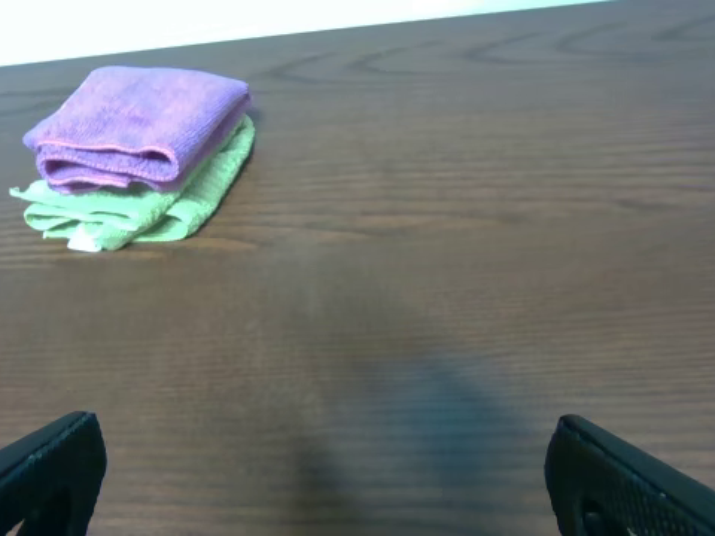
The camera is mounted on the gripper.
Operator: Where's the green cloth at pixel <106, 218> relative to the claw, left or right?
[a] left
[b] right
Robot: [a]
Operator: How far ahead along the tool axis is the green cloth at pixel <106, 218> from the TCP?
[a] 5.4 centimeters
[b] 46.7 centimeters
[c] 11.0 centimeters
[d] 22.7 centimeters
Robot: [d]
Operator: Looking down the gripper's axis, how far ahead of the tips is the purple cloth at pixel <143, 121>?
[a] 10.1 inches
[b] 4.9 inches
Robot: [a]
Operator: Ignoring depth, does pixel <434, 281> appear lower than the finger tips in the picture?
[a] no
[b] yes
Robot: [a]
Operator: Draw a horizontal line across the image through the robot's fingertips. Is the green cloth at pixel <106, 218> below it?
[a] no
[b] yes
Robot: [a]
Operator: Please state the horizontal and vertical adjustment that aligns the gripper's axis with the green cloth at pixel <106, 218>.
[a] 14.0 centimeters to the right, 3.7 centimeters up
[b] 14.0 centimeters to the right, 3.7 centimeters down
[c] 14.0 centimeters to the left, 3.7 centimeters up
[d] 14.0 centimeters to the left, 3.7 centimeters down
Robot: [d]
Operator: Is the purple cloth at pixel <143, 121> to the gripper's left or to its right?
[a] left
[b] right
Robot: [a]
